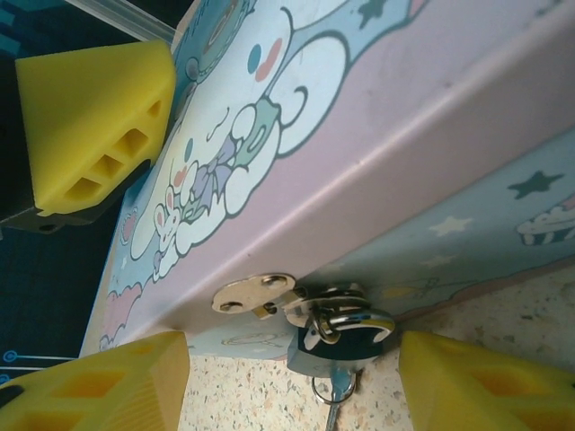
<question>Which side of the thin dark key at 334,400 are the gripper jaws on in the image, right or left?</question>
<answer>left</answer>
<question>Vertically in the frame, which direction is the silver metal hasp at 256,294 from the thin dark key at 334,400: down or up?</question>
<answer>up</answer>
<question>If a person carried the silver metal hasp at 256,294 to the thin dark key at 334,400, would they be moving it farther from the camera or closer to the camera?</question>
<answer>farther</answer>
